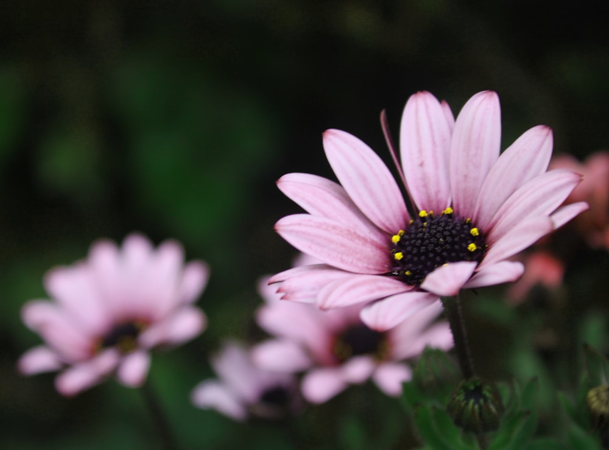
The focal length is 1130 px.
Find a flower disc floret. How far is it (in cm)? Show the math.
Pixel: (434, 245)
Endpoints: (391, 259), (479, 229)
Size in pixels = sqrt((479 - 391)^2 + (259 - 229)^2) = 93 px
Real size ≈ 1.6 cm
Distance from the camera = focal length * real size / size in pixels = 1130 * 1.6 / 93 = 19.4 cm
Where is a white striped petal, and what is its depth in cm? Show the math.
Pixel: (335, 243)
Endpoints: (276, 223), (390, 267)
Size in pixels = sqrt((390 - 276)^2 + (267 - 223)^2) = 122 px
Real size ≈ 1.9 cm
Distance from the camera = focal length * real size / size in pixels = 1130 * 1.9 / 122 = 17.6 cm
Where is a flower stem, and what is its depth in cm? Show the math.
Pixel: (459, 335)
Endpoints: (450, 297), (469, 377)
Size in pixels = sqrt((469 - 450)^2 + (377 - 297)^2) = 82 px
Real size ≈ 1.3 cm
Distance from the camera = focal length * real size / size in pixels = 1130 * 1.3 / 82 = 17.9 cm
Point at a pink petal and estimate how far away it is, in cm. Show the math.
Pixel: (474, 149)
Endpoints: (460, 215), (486, 91)
Size in pixels = sqrt((486 - 460)^2 + (215 - 91)^2) = 127 px
Real size ≈ 2.1 cm
Distance from the camera = focal length * real size / size in pixels = 1130 * 2.1 / 127 = 18.7 cm
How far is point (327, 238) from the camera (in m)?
0.178
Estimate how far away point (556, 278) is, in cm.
23.2
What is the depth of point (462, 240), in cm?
19.0
